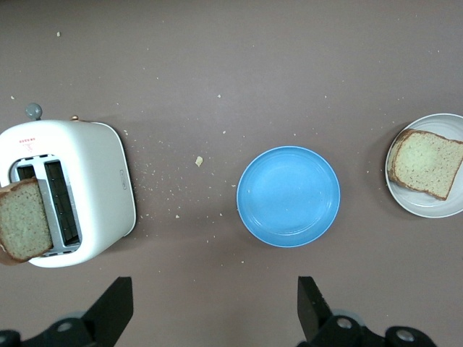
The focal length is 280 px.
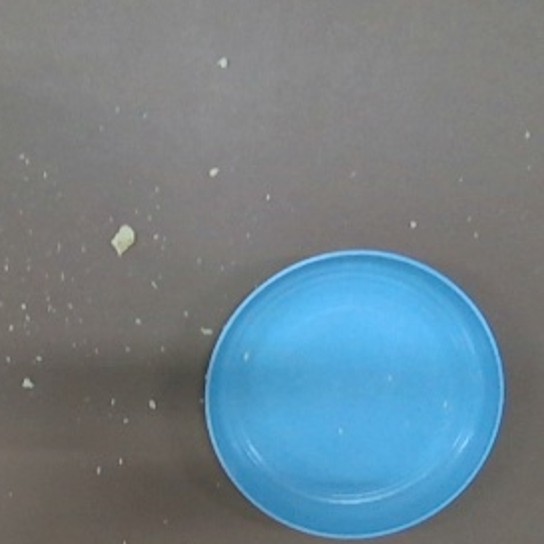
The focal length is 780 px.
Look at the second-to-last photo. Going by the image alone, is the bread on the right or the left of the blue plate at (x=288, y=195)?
right
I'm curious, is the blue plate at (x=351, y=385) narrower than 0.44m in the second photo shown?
Yep.
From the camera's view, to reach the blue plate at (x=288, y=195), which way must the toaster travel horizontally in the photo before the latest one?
right
